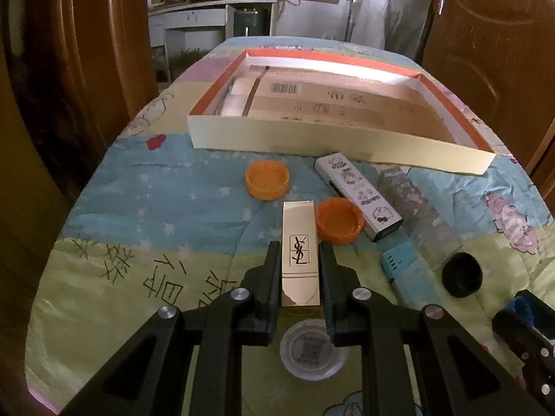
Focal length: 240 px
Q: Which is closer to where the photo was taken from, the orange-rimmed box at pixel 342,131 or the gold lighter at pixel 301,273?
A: gold lighter
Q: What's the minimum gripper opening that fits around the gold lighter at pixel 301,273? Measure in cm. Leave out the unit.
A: 1.7
